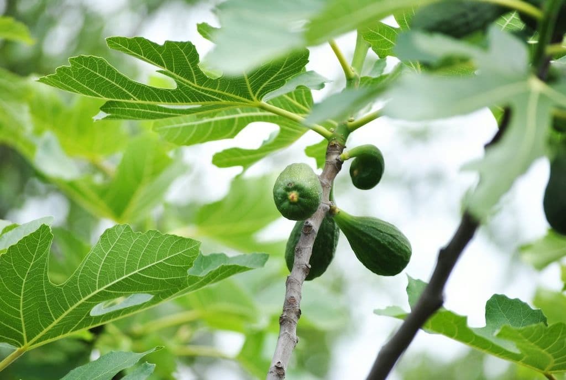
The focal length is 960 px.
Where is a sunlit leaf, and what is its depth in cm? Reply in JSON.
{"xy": [174, 68], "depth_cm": 56.8}
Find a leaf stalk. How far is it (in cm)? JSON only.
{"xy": [295, 119], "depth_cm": 57.6}
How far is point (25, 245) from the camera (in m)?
0.538
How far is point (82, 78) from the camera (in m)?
0.563
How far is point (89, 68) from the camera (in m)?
0.560
